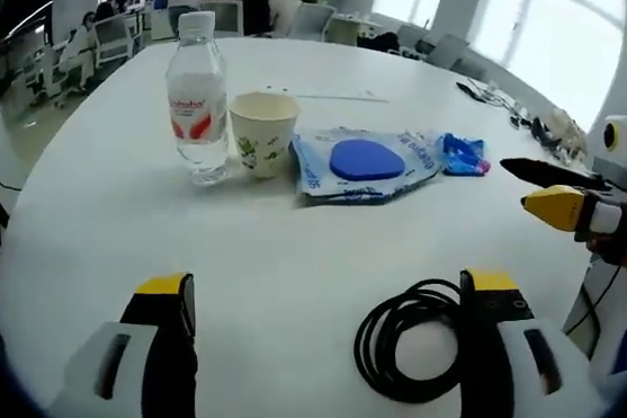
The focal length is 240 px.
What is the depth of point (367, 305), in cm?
17.7
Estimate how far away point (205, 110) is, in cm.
18.2
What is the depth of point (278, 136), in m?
0.228
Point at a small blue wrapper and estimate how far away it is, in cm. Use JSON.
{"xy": [463, 153], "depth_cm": 38.2}
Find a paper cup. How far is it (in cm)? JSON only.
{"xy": [261, 131], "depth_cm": 21.7}
